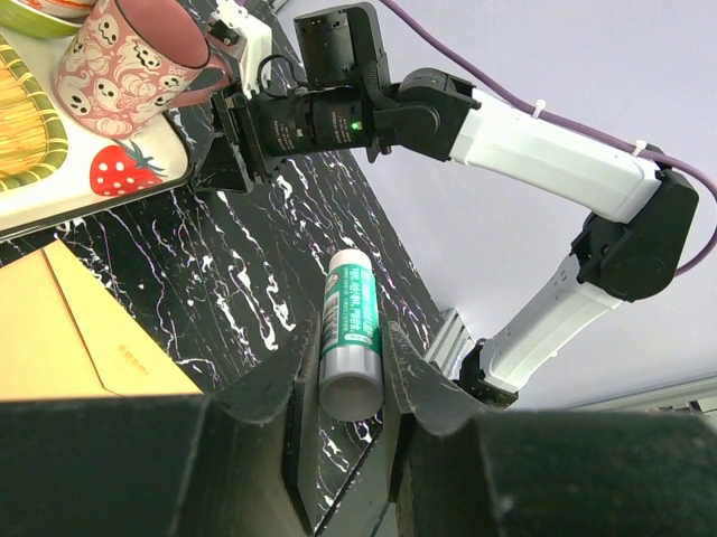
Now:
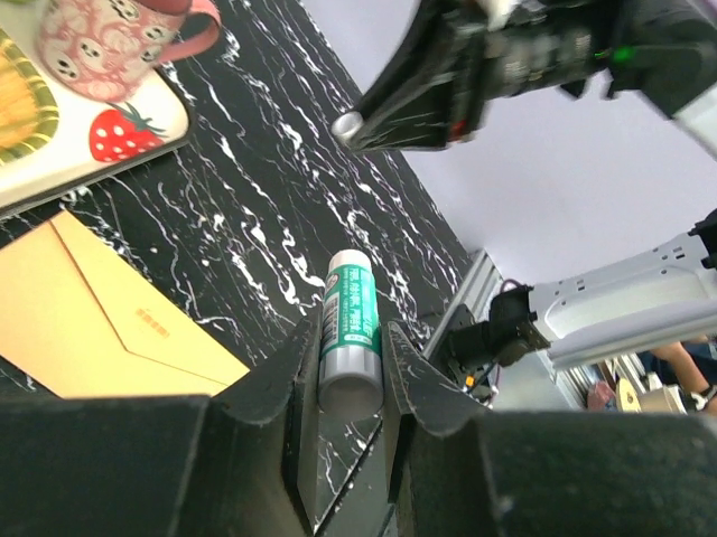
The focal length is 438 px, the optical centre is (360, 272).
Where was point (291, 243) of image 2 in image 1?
[275, 289]
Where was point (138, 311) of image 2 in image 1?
[119, 347]
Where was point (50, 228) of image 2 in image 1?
[41, 256]
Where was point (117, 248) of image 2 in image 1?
[104, 282]
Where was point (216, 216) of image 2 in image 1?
[205, 257]
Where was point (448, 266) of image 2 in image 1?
[421, 323]
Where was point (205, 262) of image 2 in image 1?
[190, 302]
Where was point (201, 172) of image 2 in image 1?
[194, 213]
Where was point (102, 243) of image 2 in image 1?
[91, 275]
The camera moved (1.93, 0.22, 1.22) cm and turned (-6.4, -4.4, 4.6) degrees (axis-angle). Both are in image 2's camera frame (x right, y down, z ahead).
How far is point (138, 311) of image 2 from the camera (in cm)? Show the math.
In image 1: (119, 347)
Lens distortion: small
Corrected for the turn = (119, 347) rotated by (6.4, 4.4, -4.6) degrees = (169, 312)
Parallax in x = 169 − 138 = 31 px
Pixels from centre = 169 − 360 = -191 px
Depth = (focal length × move right − pixels from centre × move ahead) ÷ parallax = (438 × 1.93 − (-191) × 1.22) ÷ 31 = (845.34 − (-233.02)) ÷ 31 = 1078.36 ÷ 31 = 34.8 cm
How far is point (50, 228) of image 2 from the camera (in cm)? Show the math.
In image 1: (41, 256)
Lens distortion: small
Corrected for the turn = (41, 256) rotated by (6.4, 4.4, -4.6) degrees = (86, 232)
Parallax in x = 86 − 50 = 36 px
Pixels from centre = 86 − 360 = -274 px
Depth = (focal length × move right − pixels from centre × move ahead) ÷ parallax = (438 × 1.93 − (-274) × 1.22) ÷ 36 = (845.34 − (-334.28)) ÷ 36 = 1179.62 ÷ 36 = 32.8 cm
